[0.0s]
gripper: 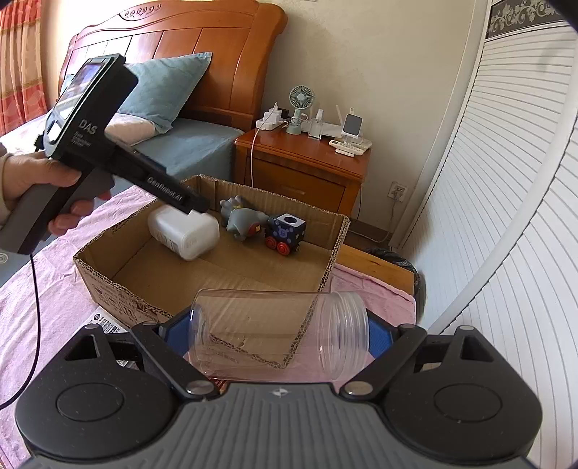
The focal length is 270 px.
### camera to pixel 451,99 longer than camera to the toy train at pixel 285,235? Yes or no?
Yes

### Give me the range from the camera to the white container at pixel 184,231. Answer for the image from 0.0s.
The depth is 32.1 cm.

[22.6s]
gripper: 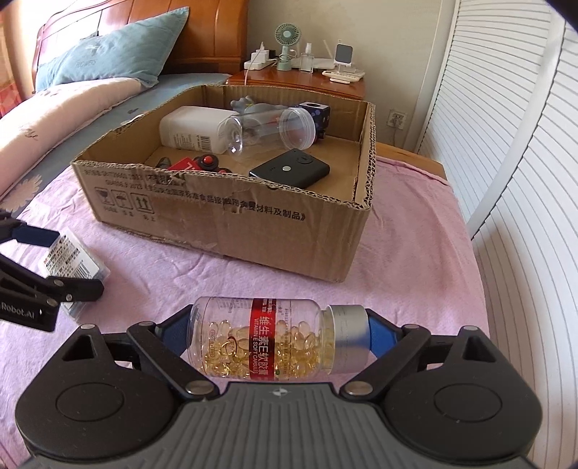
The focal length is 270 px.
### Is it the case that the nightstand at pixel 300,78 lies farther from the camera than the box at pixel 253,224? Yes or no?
Yes

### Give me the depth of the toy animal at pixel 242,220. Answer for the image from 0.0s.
That's 36.8 cm.

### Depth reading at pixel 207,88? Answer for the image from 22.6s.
Maybe 34.5 cm.

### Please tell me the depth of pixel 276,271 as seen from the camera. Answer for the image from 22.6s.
21.2 cm, roughly.

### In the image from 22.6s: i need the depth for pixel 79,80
The depth is 74.9 cm.

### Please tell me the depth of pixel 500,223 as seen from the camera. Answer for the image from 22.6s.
The depth is 39.7 cm.

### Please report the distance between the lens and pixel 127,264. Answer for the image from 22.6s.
The depth is 20.9 cm.

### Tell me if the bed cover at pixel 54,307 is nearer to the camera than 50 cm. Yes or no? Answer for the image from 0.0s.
Yes

